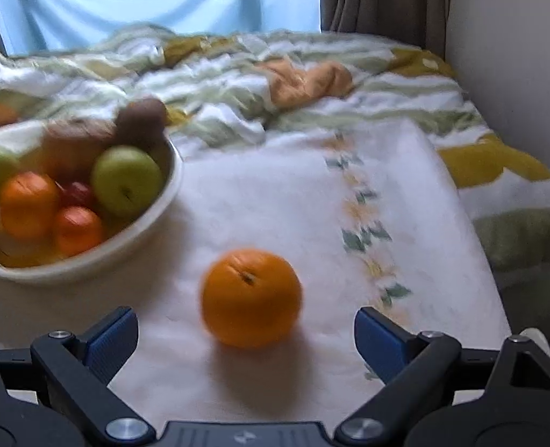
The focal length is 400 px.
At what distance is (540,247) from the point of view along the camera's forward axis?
0.432 m

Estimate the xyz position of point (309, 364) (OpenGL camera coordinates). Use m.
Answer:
(0.020, -0.079, -0.215)

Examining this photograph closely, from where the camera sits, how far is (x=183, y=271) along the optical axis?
0.266 m

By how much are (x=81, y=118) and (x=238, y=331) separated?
23.6cm

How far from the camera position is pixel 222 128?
0.647 metres

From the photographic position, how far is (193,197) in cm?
32.3

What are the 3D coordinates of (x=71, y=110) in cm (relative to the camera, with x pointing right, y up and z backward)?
(-45.5, 25.7, -79.6)

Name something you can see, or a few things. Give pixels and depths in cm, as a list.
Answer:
- large orange [251, 297]: 19.9 cm

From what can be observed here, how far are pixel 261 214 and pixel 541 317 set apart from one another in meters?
0.487

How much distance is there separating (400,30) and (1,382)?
145.5cm

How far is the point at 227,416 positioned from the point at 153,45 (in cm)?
110.3

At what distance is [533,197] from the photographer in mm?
441

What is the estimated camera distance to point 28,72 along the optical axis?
2.632 feet

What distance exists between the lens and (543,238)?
0.429 meters

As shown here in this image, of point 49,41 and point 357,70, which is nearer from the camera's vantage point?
point 357,70

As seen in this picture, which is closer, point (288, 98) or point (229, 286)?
point (229, 286)

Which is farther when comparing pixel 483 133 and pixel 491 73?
pixel 491 73

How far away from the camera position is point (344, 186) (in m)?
0.328
